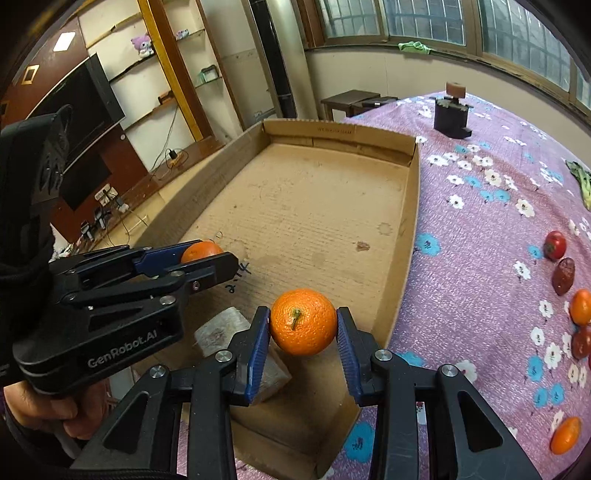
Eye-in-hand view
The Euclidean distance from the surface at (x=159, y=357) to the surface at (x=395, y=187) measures 0.265 m.
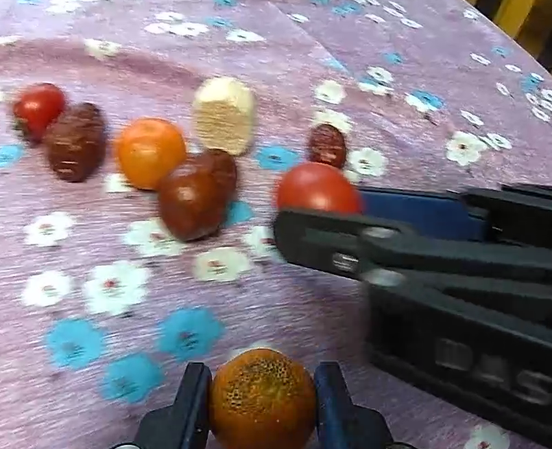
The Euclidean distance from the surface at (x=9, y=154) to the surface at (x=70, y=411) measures 0.139 m.
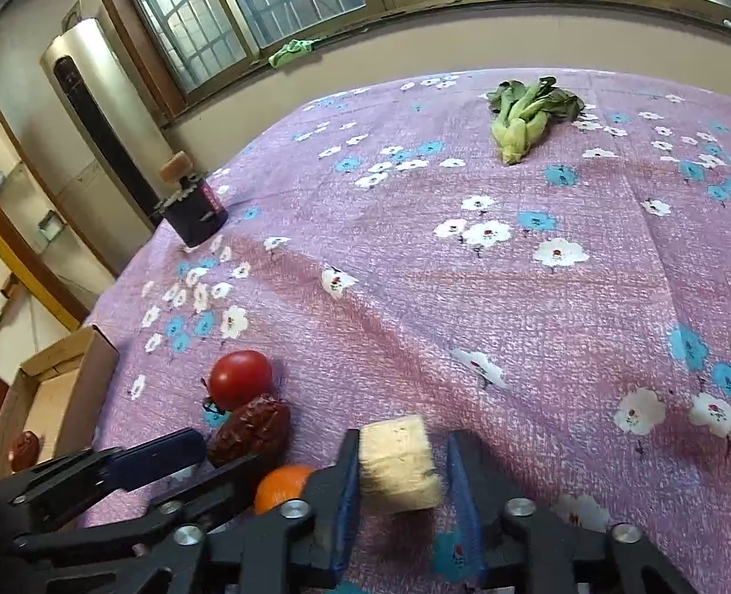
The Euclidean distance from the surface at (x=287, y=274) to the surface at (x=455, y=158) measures 0.160 m.
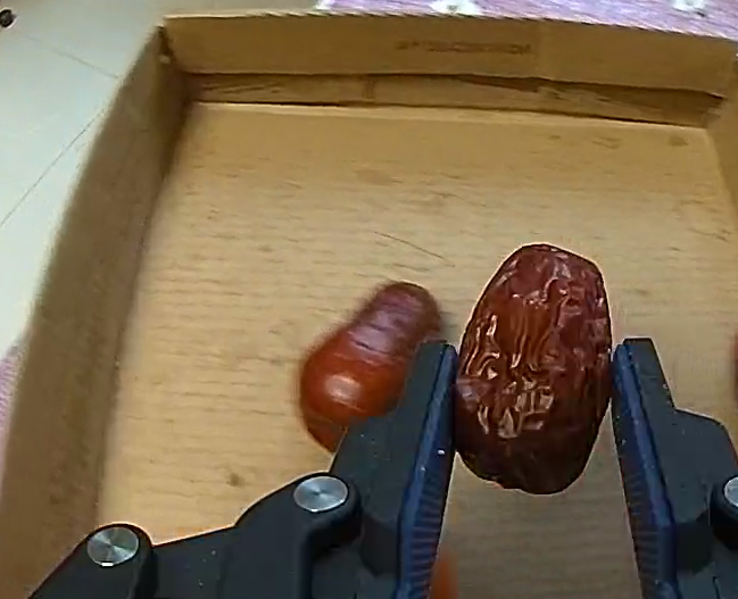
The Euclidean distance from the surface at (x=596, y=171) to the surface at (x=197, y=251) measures 0.131 m.
